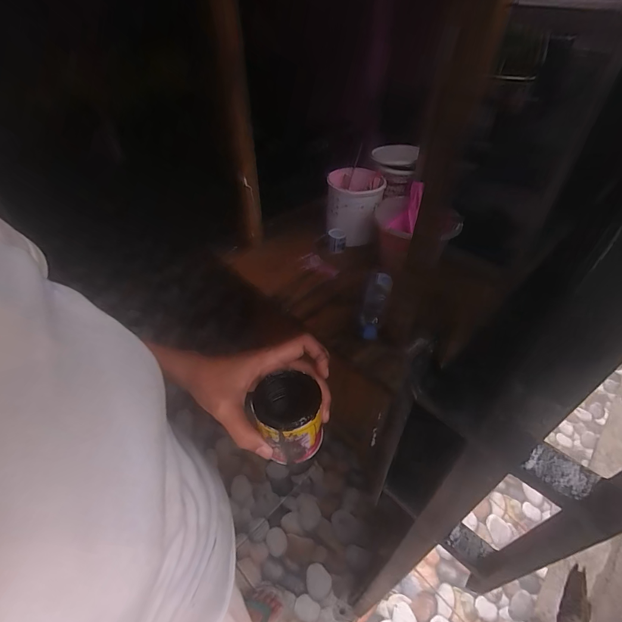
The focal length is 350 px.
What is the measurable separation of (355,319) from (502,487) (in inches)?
41.19

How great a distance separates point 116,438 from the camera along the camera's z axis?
0.23 m

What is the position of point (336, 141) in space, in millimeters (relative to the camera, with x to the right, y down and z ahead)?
(126, -780, 1623)

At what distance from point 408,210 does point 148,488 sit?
94.0 centimetres

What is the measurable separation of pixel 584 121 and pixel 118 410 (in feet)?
3.68

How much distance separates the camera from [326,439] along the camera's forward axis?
1390 millimetres

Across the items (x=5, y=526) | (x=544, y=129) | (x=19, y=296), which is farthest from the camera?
(x=544, y=129)

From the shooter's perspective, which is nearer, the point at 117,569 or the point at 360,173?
the point at 117,569

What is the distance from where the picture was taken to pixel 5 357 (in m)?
0.19

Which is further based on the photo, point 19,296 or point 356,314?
point 356,314

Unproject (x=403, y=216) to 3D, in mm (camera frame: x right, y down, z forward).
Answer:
(267, -268, 986)

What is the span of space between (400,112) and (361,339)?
91.3 cm

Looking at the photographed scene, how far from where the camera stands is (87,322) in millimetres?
258

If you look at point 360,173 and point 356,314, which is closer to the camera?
point 356,314

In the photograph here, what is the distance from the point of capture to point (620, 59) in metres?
0.68

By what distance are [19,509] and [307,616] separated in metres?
1.17

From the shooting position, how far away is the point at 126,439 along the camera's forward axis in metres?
0.23

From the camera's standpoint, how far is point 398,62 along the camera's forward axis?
41.42 inches

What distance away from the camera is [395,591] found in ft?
3.48

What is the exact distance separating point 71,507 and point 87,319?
0.413 feet

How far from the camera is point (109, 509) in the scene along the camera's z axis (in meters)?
0.20

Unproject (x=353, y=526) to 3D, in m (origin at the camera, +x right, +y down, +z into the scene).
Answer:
(0.151, 0.747, 1.163)

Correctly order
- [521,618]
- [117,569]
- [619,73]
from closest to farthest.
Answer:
[117,569] → [619,73] → [521,618]
